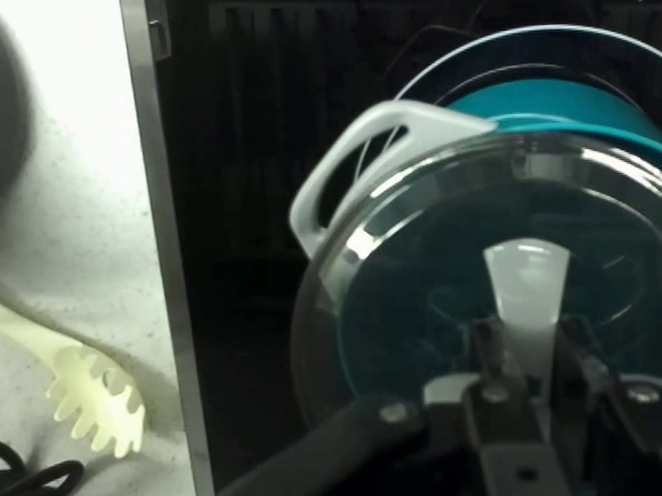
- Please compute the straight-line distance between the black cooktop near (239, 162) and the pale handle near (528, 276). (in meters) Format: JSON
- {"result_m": 0.147}
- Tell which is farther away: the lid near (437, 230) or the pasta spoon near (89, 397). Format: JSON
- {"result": "pasta spoon"}
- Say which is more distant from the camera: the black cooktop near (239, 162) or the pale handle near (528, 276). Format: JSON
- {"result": "black cooktop"}
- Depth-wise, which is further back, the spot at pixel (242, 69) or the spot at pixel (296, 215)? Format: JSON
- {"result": "spot at pixel (242, 69)"}
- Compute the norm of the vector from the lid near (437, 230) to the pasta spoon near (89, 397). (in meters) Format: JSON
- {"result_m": 0.220}
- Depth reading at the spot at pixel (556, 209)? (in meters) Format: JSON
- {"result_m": 0.154}
